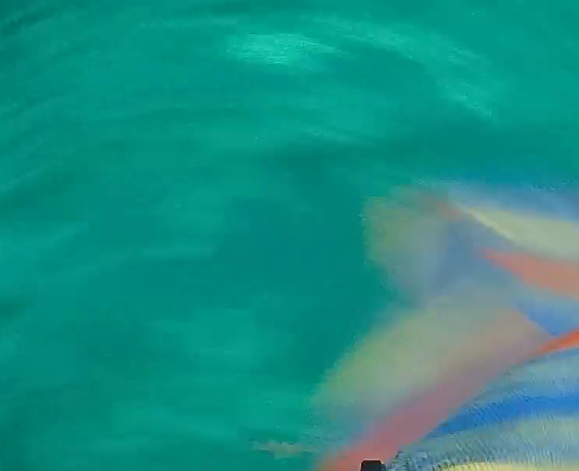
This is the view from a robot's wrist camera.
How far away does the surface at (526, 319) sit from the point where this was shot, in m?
0.203 metres
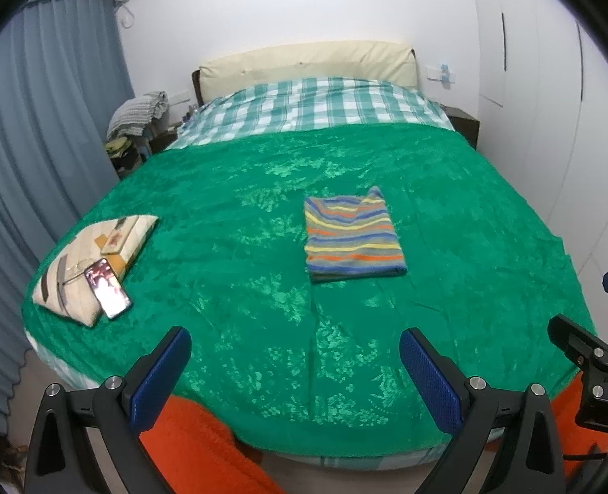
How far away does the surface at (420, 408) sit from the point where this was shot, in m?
0.263 metres
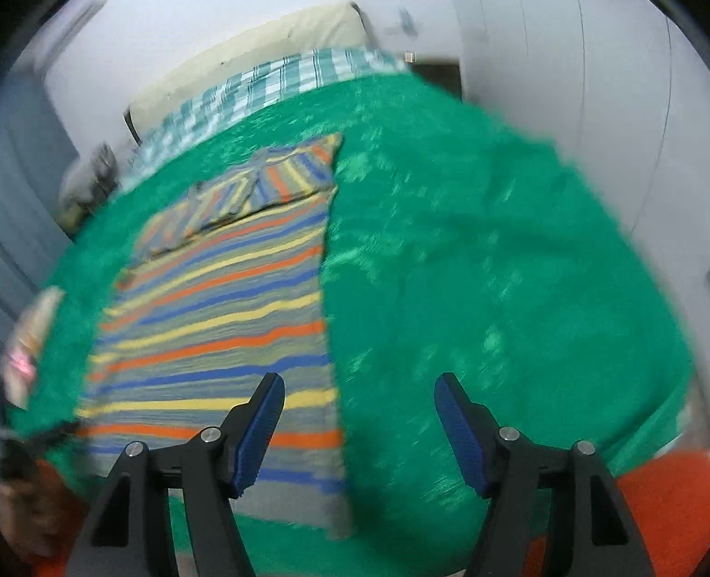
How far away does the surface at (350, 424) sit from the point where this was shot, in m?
0.158 metres
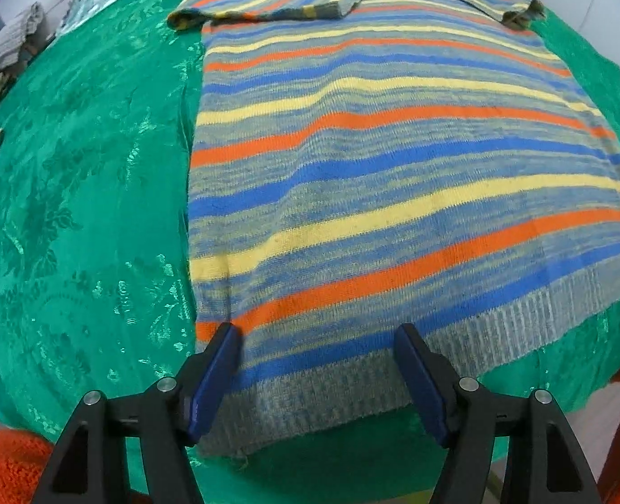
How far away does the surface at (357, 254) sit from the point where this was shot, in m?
0.115 metres
